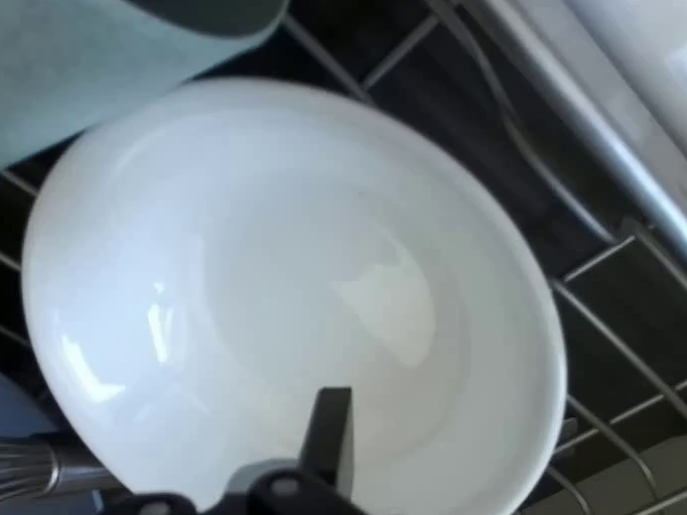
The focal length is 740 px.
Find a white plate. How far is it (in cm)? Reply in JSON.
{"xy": [287, 260], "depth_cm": 21.1}
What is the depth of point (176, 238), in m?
0.199
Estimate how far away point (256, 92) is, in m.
0.157
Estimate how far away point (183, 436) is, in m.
0.221
